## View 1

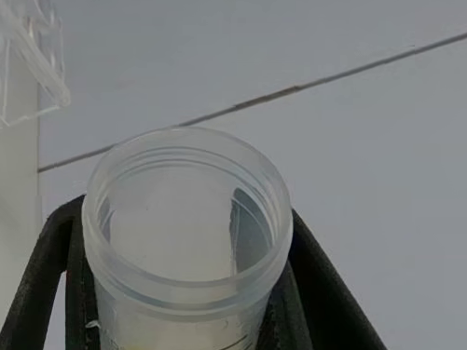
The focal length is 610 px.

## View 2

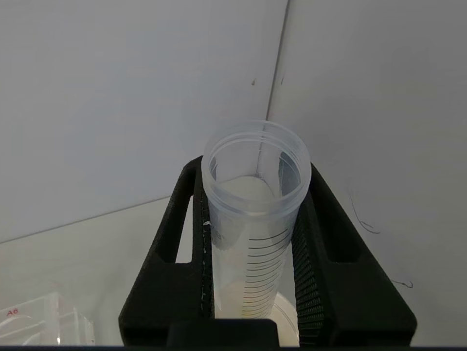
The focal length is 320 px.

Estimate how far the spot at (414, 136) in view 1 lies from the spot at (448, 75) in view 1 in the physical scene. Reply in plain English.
Straight-line distance, the spot at (448, 75) in view 1 to the spot at (414, 136) in view 1: 1.8 inches.
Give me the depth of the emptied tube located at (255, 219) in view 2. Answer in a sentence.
The distance between the lens and the emptied tube located at (255, 219) in view 2 is 4.0 inches.
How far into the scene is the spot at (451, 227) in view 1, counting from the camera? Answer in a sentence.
Measured from the camera, the spot at (451, 227) in view 1 is 13.6 inches away.
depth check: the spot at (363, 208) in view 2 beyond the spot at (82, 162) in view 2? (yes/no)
No
